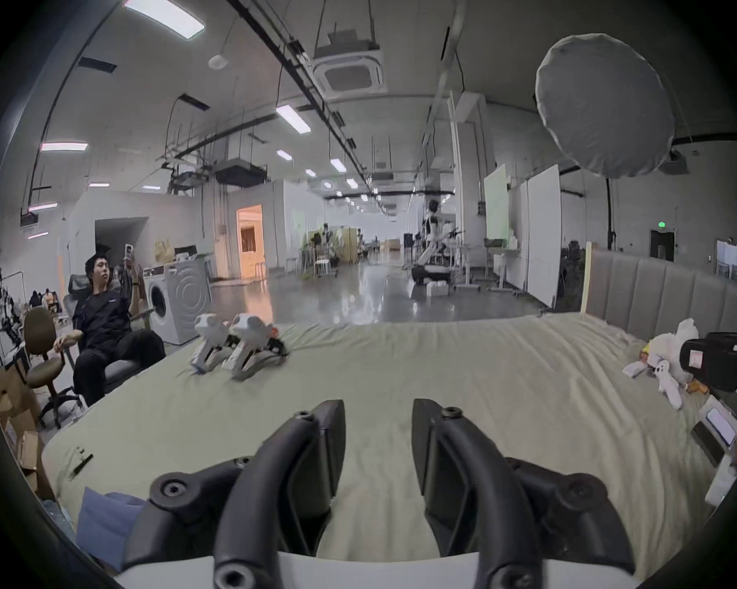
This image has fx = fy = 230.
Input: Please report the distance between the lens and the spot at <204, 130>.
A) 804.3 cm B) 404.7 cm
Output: B) 404.7 cm
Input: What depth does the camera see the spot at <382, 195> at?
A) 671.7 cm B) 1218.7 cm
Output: A) 671.7 cm
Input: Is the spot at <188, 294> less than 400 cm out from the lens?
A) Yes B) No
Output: A) Yes
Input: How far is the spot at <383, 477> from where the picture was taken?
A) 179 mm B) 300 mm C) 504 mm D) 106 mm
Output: B) 300 mm
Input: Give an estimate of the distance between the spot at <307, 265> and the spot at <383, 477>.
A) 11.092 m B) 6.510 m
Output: B) 6.510 m
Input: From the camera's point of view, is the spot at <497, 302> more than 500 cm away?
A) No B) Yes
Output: A) No
